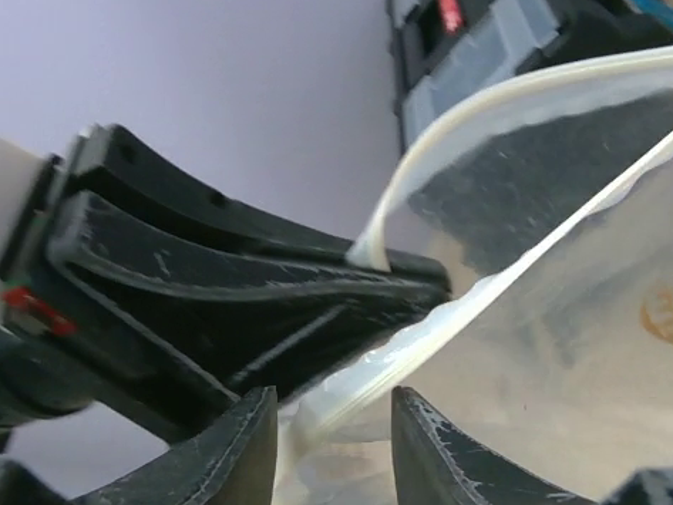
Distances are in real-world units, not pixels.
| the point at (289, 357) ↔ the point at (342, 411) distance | 3.1 centimetres |
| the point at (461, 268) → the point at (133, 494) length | 15.5 centimetres |
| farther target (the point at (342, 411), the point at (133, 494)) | the point at (342, 411) |
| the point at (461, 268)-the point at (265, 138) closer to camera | the point at (461, 268) |
